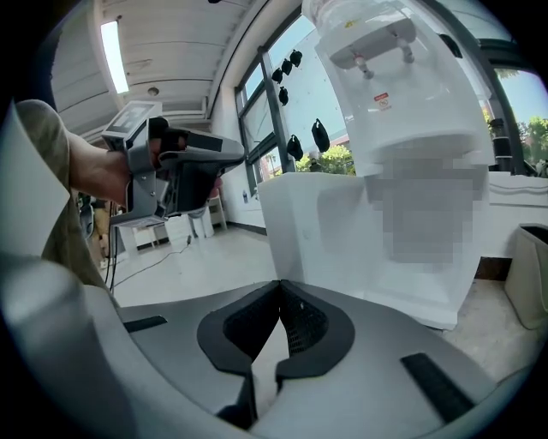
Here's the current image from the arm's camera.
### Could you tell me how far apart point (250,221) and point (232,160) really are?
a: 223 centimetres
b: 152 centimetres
b

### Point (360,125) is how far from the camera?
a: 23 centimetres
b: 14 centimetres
a

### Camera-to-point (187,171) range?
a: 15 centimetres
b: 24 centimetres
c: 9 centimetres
a

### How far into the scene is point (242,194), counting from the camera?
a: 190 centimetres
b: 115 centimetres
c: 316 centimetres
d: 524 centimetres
a

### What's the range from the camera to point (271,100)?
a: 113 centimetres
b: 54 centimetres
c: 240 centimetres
a

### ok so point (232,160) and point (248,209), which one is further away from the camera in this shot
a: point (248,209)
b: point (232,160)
a

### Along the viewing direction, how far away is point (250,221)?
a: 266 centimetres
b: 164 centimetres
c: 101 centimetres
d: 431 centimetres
b

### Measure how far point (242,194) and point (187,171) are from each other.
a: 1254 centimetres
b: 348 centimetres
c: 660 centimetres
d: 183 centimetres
d

